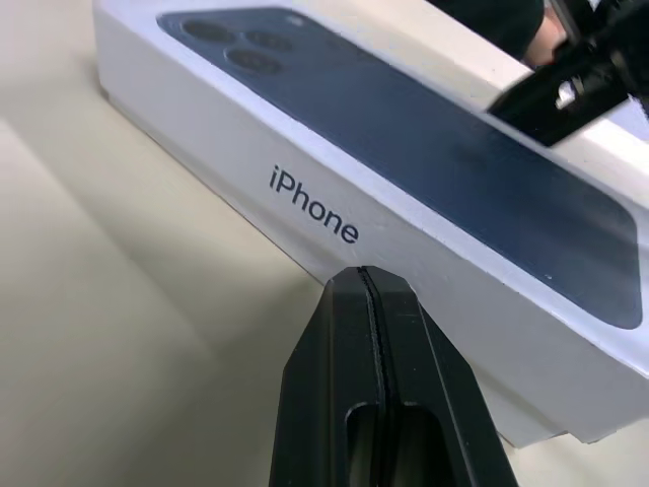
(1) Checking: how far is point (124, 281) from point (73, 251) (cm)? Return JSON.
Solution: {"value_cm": 1.6}
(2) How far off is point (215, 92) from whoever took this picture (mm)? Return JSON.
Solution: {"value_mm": 105}
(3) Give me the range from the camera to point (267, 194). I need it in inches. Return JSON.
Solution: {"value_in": 4.3}
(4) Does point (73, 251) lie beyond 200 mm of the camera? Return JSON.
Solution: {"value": false}
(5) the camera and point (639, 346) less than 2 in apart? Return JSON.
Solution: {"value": false}
